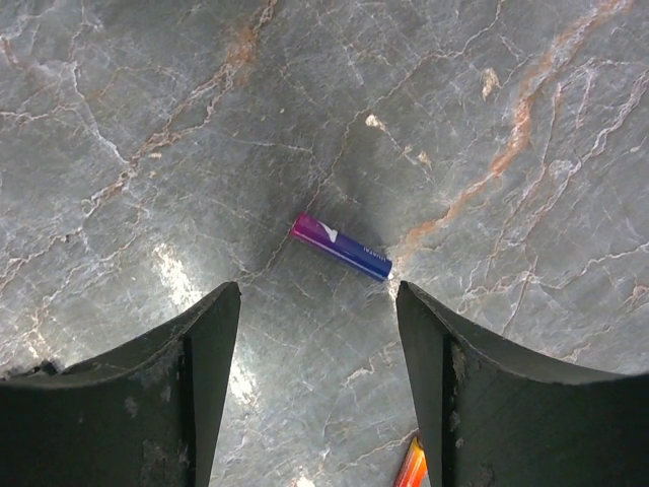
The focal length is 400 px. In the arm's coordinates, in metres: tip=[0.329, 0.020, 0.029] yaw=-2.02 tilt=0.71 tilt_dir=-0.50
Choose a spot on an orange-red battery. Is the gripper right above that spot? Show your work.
Orange-red battery: at (413, 471)
Spot straight below the gripper: (315, 280)
Gap right in the image ≈ 0.045 m
Gap up in the image ≈ -0.093 m
Image right, in the arm's axes = (cos(yaw), sin(yaw)) = (cos(-2.02), sin(-2.02)) = (-0.434, -0.901)
Image up, in the arm's axes = (-sin(yaw), cos(yaw)) = (0.901, -0.434)
Move = gap right × image right + gap up × image up = 0.045 × (-0.434, -0.901) + (-0.093) × (0.901, -0.434) = (-0.103, 0.000) m
Goal = tip + move = (0.329, 0.020) + (-0.103, 0.000) = (0.226, 0.020) m
Distance to move = √((-0.103)² + 0.000²) = 0.103 m
Lined up (within 0.02 m)? 0.103 ≥ 0.02, so no
